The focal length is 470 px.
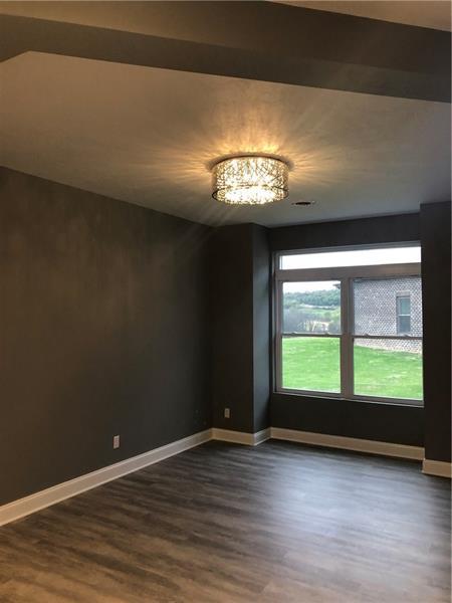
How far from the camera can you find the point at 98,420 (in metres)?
4.06

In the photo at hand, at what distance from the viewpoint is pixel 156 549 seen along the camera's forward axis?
2939mm

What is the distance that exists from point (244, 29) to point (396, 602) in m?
2.68

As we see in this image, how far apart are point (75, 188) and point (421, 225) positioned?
3.20 meters

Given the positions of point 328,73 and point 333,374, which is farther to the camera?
point 333,374

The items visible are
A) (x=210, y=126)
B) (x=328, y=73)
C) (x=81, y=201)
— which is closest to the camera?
(x=328, y=73)

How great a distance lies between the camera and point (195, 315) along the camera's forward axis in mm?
5348

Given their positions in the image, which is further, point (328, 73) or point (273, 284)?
point (273, 284)

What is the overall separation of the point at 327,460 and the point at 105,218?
320 centimetres

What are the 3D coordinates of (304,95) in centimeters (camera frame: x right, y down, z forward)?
(37, -97, 220)

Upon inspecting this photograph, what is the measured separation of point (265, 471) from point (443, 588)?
2.03 metres

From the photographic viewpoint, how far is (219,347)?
558 cm

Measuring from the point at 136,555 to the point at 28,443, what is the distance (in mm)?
1200

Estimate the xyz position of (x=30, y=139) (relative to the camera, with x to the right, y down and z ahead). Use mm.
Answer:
(-1170, -972, 2789)

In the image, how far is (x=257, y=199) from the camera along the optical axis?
3.26m

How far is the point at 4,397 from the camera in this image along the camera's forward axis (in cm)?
331

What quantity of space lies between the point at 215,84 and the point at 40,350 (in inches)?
95.4

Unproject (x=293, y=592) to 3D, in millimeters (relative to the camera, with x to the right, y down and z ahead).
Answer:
(361, 1546, 2477)

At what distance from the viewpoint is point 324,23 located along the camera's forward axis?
155 cm

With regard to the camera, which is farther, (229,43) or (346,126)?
(346,126)

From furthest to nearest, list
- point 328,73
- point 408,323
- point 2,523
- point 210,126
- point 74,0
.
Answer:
point 408,323, point 2,523, point 210,126, point 328,73, point 74,0

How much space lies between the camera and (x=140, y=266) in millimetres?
4559

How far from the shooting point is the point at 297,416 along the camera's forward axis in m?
5.46
